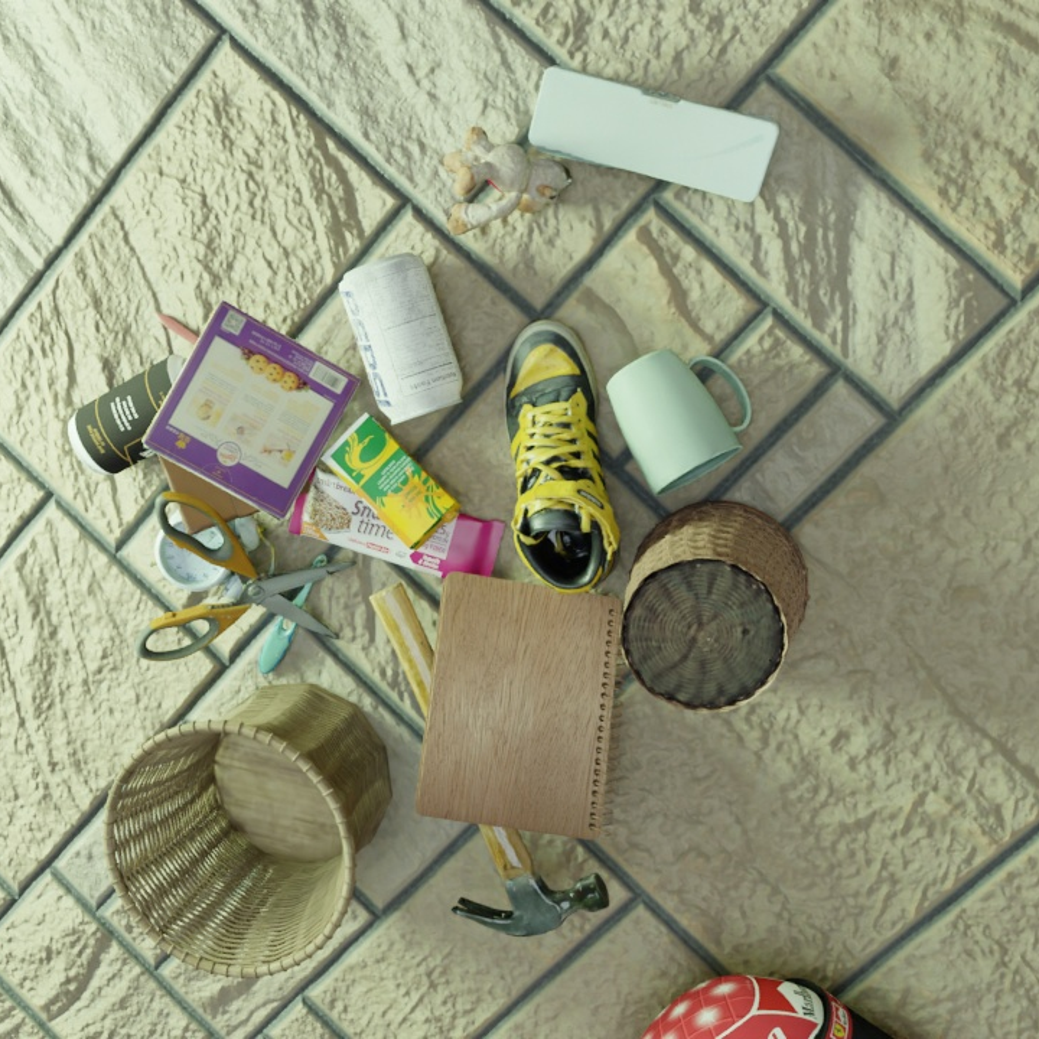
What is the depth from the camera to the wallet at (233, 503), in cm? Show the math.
Opposite edges: (155, 460), (297, 500)
Real span parallel to the image plane ≈ 13.6 cm
Span in the image = sqrt((297 - 155)^2 + (500 - 460)^2) = 148 px
Focal length ≈ 1320 px
Depth = focal length * real span / span in the image = 1320 * 13.6 / 148 = 121.3 cm
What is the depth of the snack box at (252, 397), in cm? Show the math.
Opposite edges: (295, 341), (217, 487)
Real span parallel to the image plane ≈ 14.7 cm
Span in the image = sqrt((295 - 217)^2 + (487 - 341)^2) = 166 px
Depth = focal length * real span / span in the image = 1320 * 14.7 / 166 = 116.9 cm
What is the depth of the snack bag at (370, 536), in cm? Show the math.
Opposite edges: (296, 501), (496, 559)
Real span parallel to the image plane ≈ 19.2 cm
Span in the image = sqrt((496 - 296)^2 + (559 - 501)^2) = 208 px
Depth = focal length * real span / span in the image = 1320 * 19.2 / 208 = 121.8 cm
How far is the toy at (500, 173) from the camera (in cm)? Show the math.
Opposite edges: (447, 172), (570, 173)
Real span parallel to the image plane ≈ 10.4 cm
Span in the image = sqrt((570 - 447)^2 + (173 - 172)^2) = 123 px
Depth = focal length * real span / span in the image = 1320 * 10.4 / 123 = 111.6 cm
